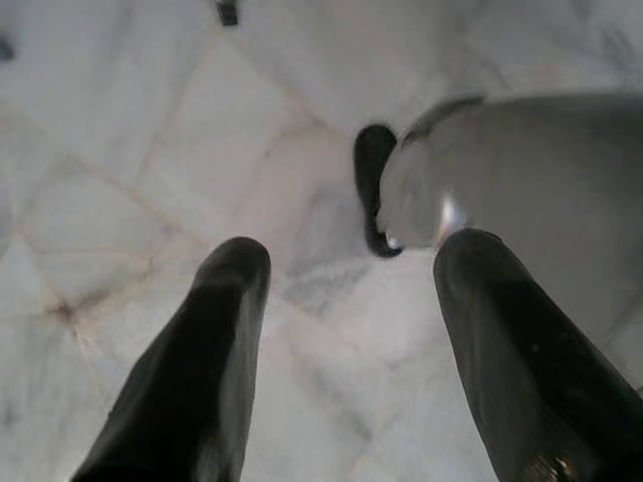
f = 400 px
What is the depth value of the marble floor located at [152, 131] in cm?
56.3 centimetres.
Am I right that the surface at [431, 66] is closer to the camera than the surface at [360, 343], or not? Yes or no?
Yes.
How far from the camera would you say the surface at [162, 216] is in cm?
58.7 centimetres.
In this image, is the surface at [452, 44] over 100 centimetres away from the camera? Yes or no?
No.
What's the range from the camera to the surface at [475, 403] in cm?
8.2 centimetres.
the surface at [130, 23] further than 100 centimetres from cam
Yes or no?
No.
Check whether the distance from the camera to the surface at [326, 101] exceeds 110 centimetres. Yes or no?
No.
